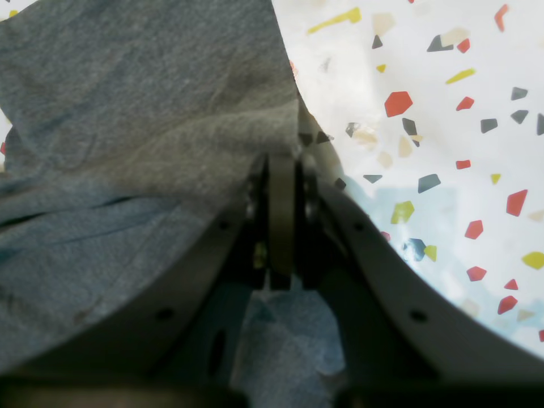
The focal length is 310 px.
What depth does the camera see the surface at (407, 59) at in millimetres? Digits only.
=> 157
Distance, the surface at (267, 42) to the surface at (186, 283) in millimetres? Digits only.
=> 142
Please report the distance between the lens and the surface at (169, 46). (in millimetres) Digits only.
=> 171
